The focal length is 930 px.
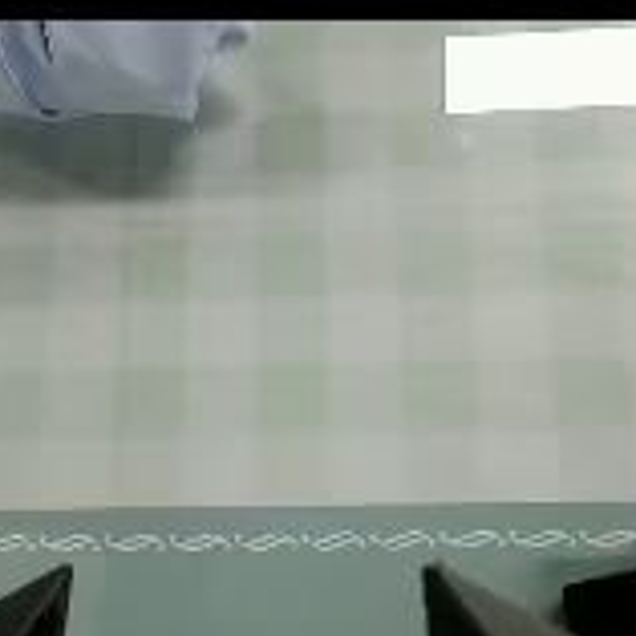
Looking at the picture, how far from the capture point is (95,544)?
487mm

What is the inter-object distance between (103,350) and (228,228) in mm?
104

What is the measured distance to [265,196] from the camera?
1.852ft

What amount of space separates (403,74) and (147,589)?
0.343 metres

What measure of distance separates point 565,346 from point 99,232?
0.277m

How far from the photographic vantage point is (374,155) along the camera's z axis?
22.49 inches

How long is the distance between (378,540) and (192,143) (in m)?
0.267

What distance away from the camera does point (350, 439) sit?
1.663 ft

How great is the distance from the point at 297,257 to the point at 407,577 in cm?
19.3

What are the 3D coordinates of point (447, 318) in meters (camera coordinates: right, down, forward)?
(0.072, 0.000, 0.532)

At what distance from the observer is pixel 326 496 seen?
0.495 m

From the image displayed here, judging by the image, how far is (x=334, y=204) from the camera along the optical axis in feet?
1.839

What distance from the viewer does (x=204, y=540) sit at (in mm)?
486

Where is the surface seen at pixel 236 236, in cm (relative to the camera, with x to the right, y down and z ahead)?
(-4.8, -4.8, 55.4)

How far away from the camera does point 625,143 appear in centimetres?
56.9

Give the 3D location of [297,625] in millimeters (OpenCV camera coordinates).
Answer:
(-10, 159, 468)

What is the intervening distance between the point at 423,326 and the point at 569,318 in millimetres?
80

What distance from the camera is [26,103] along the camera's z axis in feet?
1.730
